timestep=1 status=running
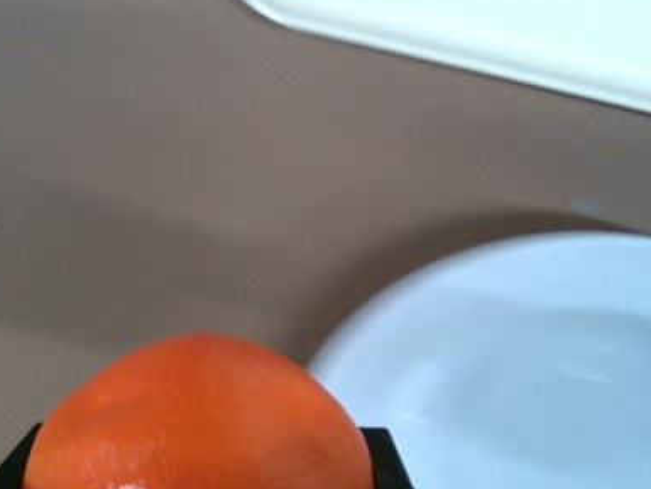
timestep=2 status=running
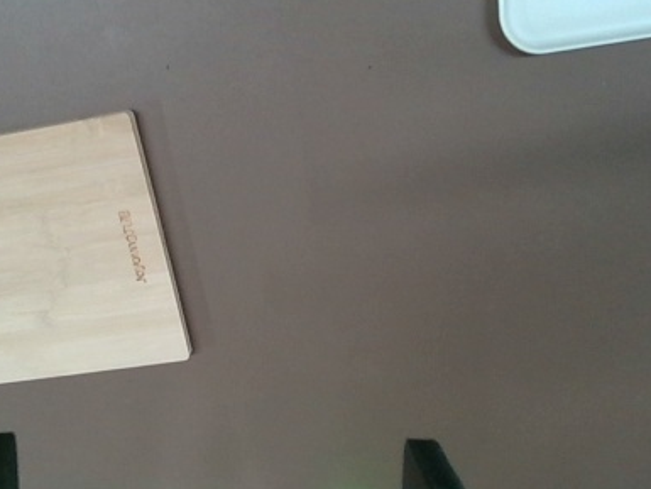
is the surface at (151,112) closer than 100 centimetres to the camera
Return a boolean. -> true
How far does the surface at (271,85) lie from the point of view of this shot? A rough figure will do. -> 54 centimetres
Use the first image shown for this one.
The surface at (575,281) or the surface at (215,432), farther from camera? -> the surface at (575,281)
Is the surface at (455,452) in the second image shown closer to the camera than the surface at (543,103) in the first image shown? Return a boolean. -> false
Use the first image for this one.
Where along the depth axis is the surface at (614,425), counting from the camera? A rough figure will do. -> 28 centimetres
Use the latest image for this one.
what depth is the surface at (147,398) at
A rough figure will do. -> 65 centimetres
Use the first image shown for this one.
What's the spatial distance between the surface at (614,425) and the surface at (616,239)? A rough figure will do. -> 9 centimetres
